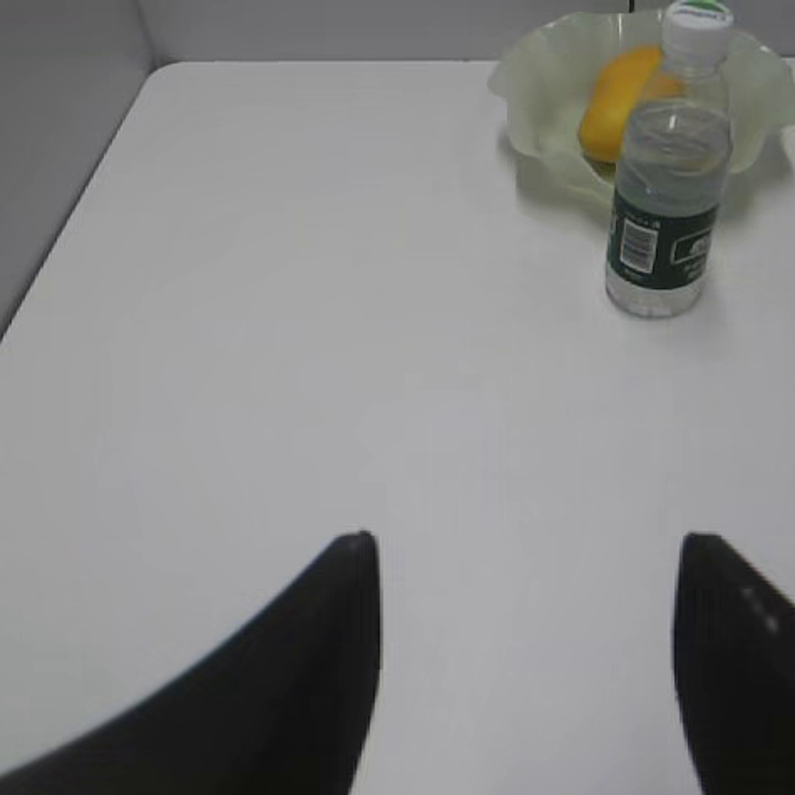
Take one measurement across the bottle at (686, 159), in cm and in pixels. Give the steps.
Real size: about 5.4 cm
Opposite edges: (622, 147), (727, 168)
Size in pixels = sqrt((727 - 622)^2 + (168 - 147)^2) = 107 px
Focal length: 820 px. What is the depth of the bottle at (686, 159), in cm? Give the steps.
Distance from the camera = focal length * real size / size in pixels = 820 * 5.4 / 107 = 41.4 cm
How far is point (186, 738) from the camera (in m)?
0.07
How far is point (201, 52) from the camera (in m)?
0.68
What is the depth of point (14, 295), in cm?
49.7
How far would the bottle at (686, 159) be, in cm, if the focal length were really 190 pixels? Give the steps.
Distance from the camera = focal length * real size / size in pixels = 190 * 5.4 / 107 = 9.6 cm
